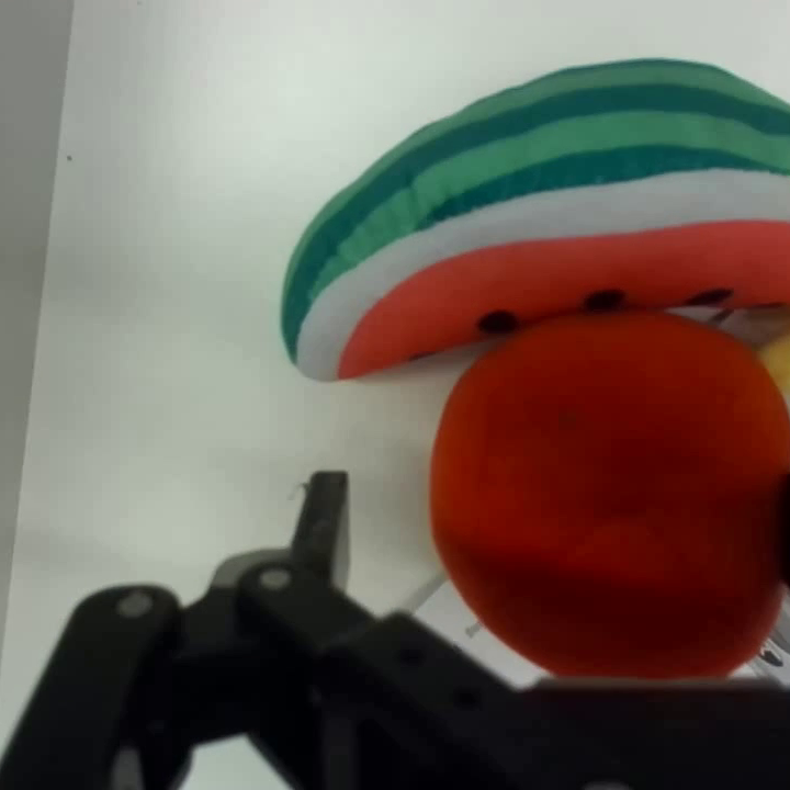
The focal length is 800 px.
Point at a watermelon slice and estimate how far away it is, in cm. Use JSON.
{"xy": [632, 184], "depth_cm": 14.9}
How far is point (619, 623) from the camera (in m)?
0.150
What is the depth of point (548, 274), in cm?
15.8
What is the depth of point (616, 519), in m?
0.147
